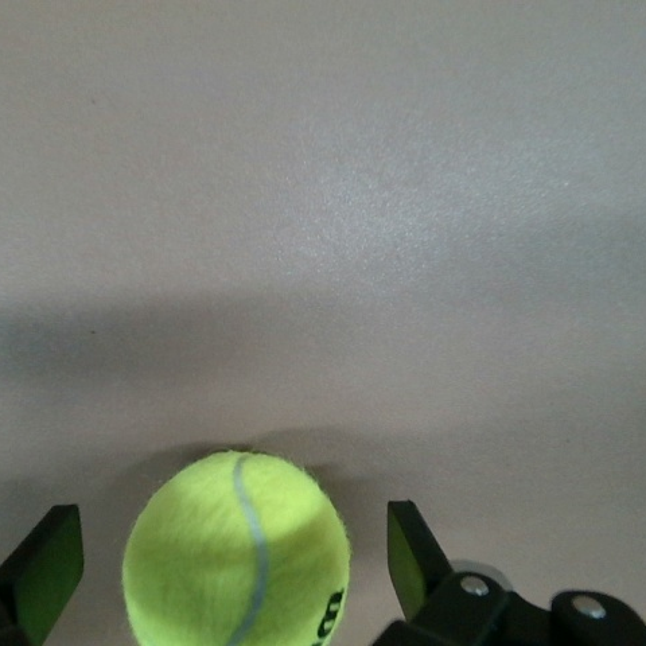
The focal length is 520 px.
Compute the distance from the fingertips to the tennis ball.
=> 33 millimetres
